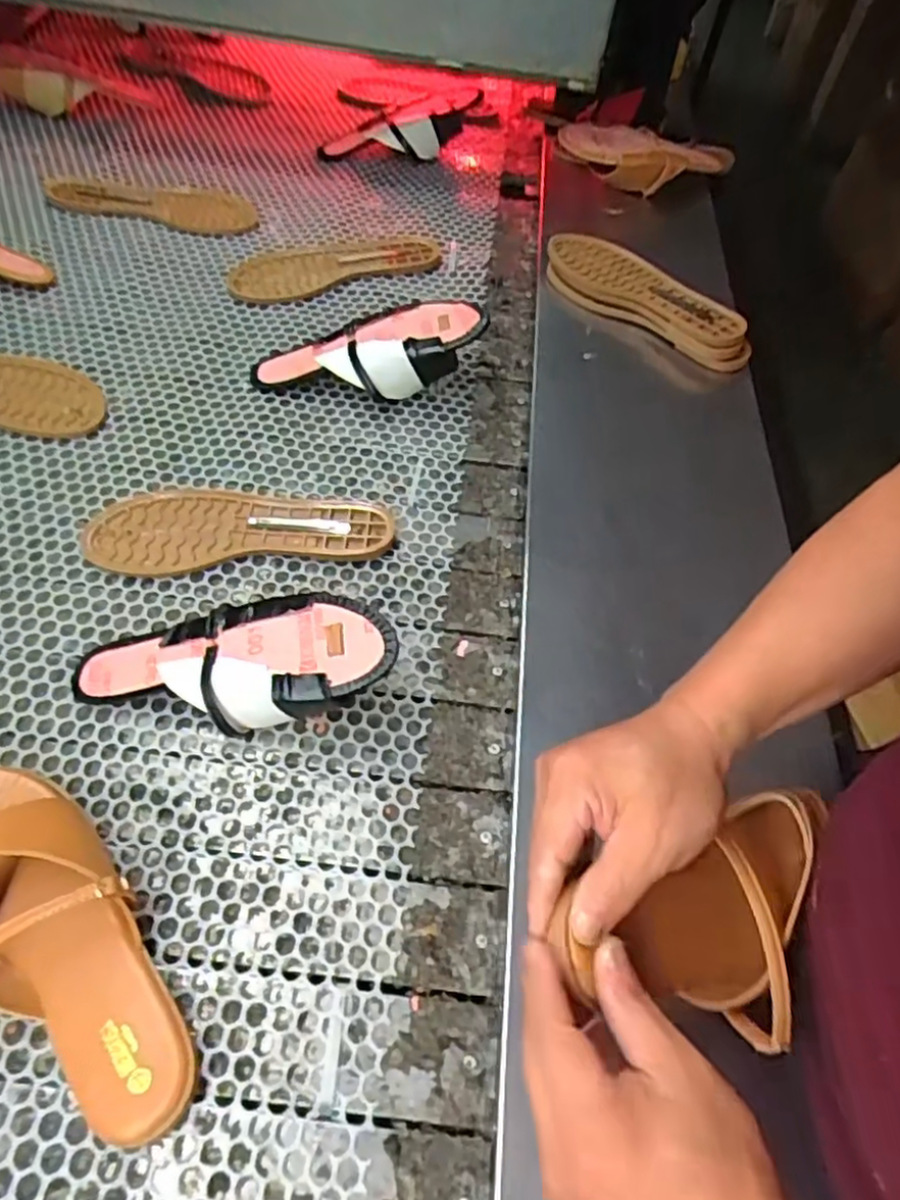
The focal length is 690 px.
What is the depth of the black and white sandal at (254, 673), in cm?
51.4
